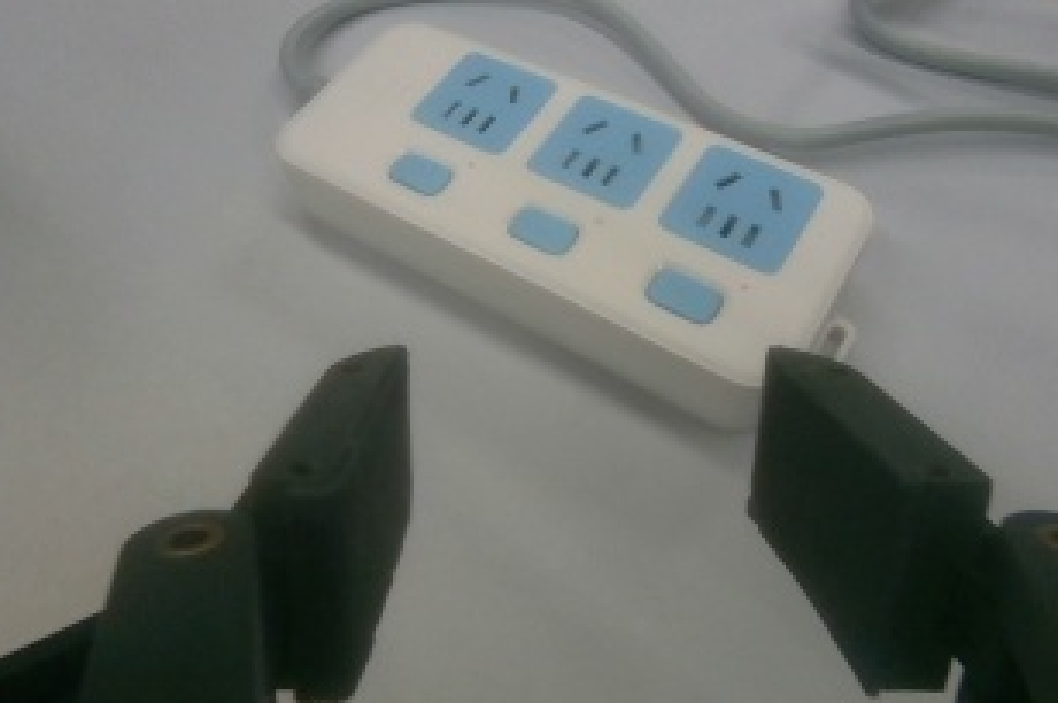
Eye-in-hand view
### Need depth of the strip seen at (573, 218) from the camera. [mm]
205 mm

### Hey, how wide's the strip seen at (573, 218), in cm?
7.4 cm

